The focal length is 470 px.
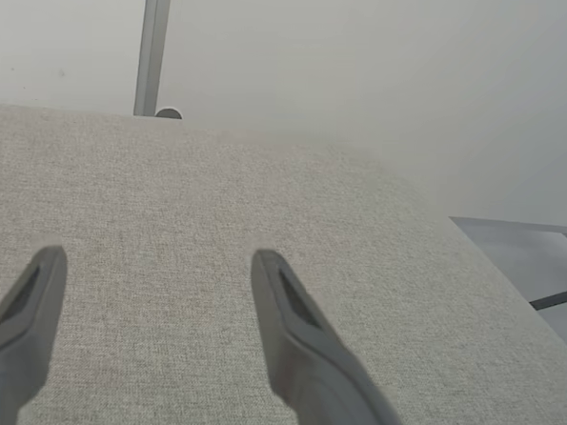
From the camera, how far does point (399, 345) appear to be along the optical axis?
26.7 cm

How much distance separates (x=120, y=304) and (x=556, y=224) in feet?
3.491

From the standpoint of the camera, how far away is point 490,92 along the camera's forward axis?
827mm

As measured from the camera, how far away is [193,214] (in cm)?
29.2

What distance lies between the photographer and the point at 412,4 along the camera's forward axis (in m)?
0.687

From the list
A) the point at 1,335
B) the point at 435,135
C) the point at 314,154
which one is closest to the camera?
the point at 1,335

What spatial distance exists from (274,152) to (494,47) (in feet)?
1.683

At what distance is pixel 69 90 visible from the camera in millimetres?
569

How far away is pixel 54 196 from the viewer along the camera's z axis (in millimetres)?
259

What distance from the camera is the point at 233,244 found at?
0.282 metres

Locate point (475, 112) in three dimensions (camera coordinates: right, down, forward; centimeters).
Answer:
(30.0, -16.2, 84.6)

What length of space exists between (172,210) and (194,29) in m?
0.400

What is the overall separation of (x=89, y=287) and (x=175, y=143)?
0.585 feet

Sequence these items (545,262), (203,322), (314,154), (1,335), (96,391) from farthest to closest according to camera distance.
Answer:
(545,262)
(314,154)
(203,322)
(96,391)
(1,335)

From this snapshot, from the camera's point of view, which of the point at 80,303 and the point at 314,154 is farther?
the point at 314,154

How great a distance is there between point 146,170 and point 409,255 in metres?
0.185

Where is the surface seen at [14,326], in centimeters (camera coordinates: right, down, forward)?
(-4.6, 2.1, 7.5)

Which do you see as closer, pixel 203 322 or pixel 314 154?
pixel 203 322

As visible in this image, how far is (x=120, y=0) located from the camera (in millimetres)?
524

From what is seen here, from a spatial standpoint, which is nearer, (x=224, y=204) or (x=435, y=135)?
(x=224, y=204)

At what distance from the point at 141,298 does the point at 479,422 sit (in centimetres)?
16.4

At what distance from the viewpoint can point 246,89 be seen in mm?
691

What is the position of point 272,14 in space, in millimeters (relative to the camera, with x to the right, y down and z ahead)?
(-13, -264, 629)
